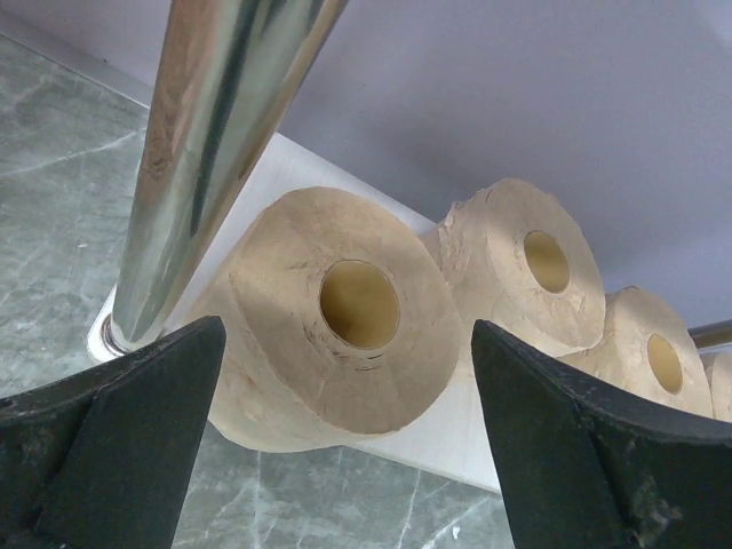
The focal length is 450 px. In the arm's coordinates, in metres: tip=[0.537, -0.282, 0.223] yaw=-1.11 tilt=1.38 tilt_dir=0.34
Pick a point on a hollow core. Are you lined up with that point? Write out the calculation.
Hollow core: pixel (332, 332)
Going straight down, the gripper lands at: (325, 357)
Gap right in the picture ≈ 0.002 m
Gap up in the picture ≈ 0.011 m
Picture right, in the arm's axes = (cos(yaw), sin(yaw)) = (cos(-1.11), sin(-1.11)) = (0.445, -0.896)
Picture up, in the arm's axes = (-sin(yaw), cos(yaw)) = (0.896, 0.445)
Move = gap right × picture right + gap up × picture up = 0.002 × (0.445, -0.896) + 0.011 × (0.896, 0.445) = (0.011, 0.003) m
Target = tip + move = (0.537, -0.282) + (0.011, 0.003) = (0.548, -0.279) m
Length of the move = √(0.011² + 0.003²) = 0.011 m
Lined up (within 0.02 m)? 0.011 < 0.02, so yes
